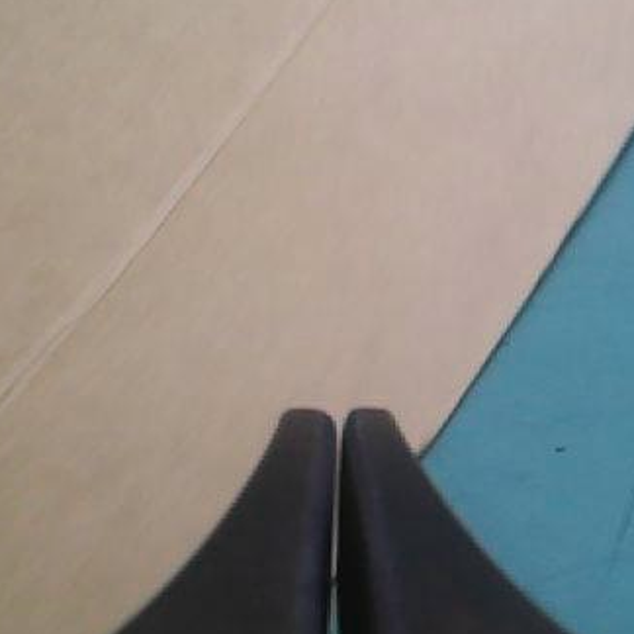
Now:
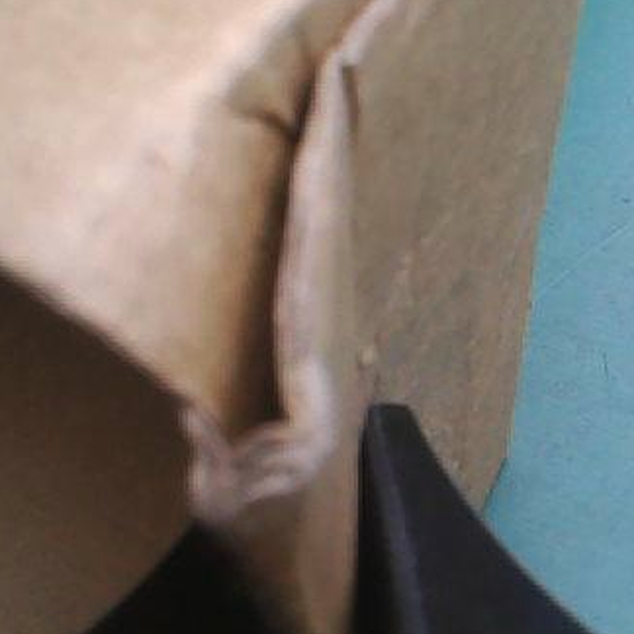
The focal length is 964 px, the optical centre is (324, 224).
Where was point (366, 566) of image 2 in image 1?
on the gripper
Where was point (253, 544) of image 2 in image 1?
on the gripper
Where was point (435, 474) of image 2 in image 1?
on the gripper
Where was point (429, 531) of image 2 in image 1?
on the gripper
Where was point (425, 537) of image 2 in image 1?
on the gripper
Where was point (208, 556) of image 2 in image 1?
on the gripper
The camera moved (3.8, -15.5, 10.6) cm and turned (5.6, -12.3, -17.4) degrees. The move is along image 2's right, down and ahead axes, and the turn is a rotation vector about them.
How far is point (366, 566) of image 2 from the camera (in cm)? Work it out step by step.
Same point in image 1: it moves with the camera, so can't triangulate
Depth by eye: about 9.1 cm
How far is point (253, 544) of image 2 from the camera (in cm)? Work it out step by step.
Same point in image 1: it moves with the camera, so can't triangulate
Depth by eye: about 7.3 cm
